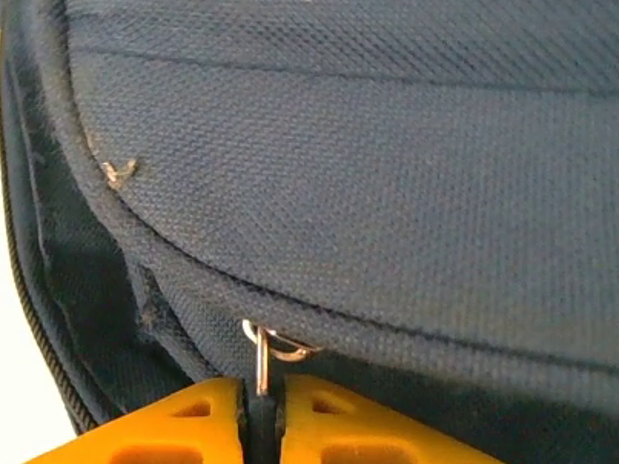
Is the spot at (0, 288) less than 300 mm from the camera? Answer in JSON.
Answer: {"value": true}
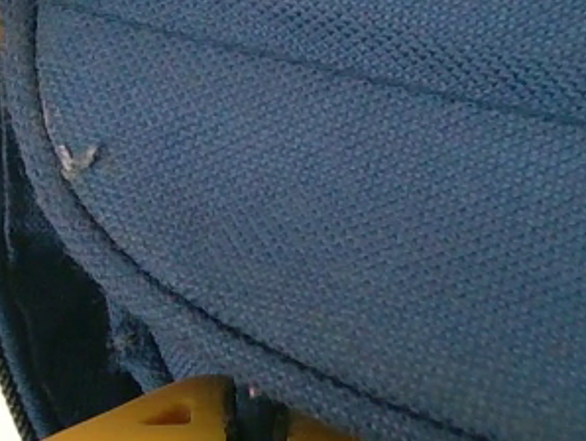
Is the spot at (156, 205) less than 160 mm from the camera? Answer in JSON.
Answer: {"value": true}
